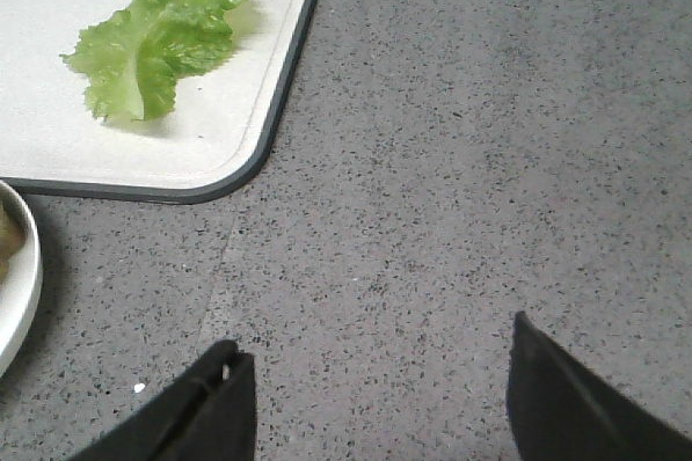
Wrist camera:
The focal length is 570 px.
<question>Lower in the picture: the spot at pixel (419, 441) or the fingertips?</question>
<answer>The spot at pixel (419, 441).</answer>
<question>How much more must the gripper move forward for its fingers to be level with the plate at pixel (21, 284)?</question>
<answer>Approx. 16.7 cm.</answer>
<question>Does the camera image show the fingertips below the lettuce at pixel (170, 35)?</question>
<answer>Yes.</answer>
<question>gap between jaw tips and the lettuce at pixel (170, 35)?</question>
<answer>Approx. 34.3 cm.</answer>
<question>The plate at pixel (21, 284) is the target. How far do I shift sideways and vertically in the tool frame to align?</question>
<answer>Left by 18.2 cm, down by 6.3 cm.</answer>
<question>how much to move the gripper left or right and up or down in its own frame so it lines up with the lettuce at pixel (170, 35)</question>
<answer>Left by 13.8 cm, up by 5.3 cm.</answer>
